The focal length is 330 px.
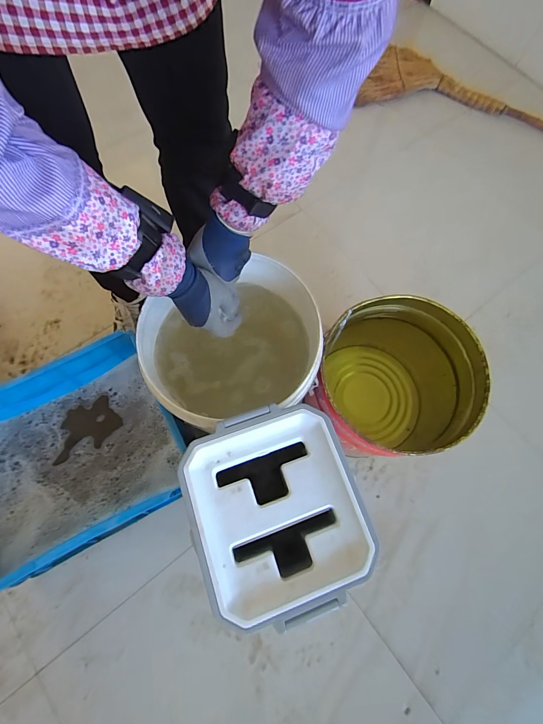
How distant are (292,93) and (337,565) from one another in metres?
0.50

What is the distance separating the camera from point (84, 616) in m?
0.71

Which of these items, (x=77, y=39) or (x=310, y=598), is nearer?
(x=310, y=598)

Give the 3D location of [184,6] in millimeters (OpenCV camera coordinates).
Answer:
(-111, -454, 419)

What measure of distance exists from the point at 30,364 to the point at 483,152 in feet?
5.85

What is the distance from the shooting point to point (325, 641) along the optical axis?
0.70 meters

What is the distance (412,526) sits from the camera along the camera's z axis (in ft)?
2.60

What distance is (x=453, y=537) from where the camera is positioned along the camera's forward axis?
788mm

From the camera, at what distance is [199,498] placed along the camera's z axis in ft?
1.29

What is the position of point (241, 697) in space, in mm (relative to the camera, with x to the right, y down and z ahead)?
(-61, 673, 658)

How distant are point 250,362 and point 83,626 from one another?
0.68 meters

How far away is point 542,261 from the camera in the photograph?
1.21m

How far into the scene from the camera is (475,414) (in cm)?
56.6

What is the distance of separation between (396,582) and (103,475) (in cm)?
69.5

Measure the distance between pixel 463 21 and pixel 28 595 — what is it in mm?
2421

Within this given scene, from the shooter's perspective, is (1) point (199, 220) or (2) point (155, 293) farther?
(1) point (199, 220)

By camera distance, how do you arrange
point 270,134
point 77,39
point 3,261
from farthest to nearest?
point 3,261 > point 77,39 > point 270,134

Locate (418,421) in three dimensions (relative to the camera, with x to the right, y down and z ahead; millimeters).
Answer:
(346, 139, 770)

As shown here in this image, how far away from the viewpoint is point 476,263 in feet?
4.13

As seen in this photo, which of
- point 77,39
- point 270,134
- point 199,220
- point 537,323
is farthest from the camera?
point 537,323

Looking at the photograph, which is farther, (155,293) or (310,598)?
(155,293)

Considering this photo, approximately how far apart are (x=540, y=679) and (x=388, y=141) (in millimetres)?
1692

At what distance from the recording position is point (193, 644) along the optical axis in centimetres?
68.6
